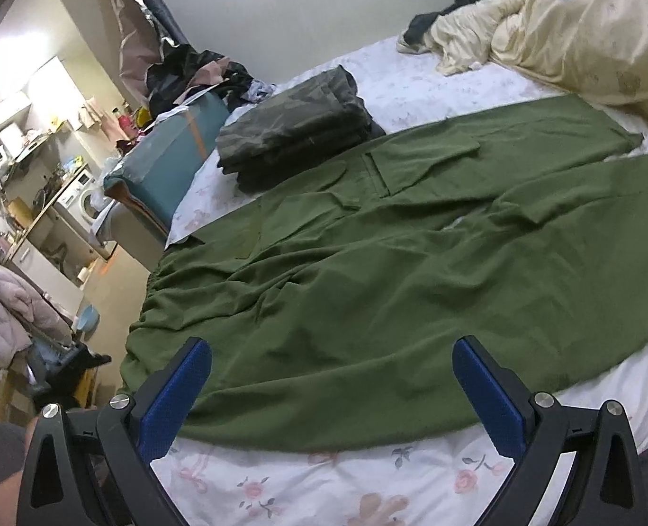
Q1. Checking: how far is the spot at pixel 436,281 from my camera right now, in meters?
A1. The spot at pixel 436,281 lies at roughly 0.276 meters from the camera.

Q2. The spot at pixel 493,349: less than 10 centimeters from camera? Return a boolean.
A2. False

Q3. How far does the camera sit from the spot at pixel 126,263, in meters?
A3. The range from the camera to the spot at pixel 126,263 is 1.941 meters.

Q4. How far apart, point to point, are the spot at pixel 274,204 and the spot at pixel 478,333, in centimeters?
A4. The spot at pixel 274,204 and the spot at pixel 478,333 sit about 39.5 centimeters from each other.

